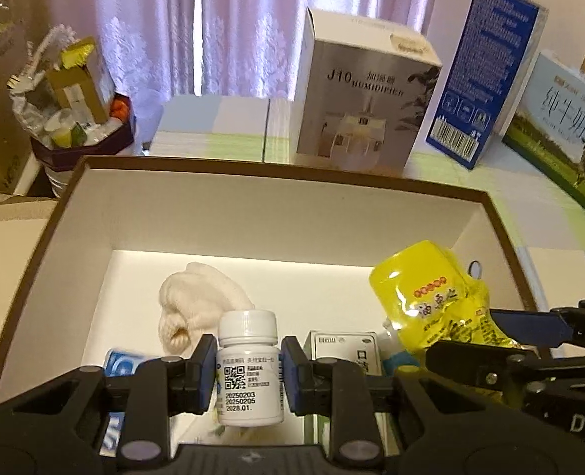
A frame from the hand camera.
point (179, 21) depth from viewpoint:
43.0 inches
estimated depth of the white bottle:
4.6 inches
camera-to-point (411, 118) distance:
14.0 inches
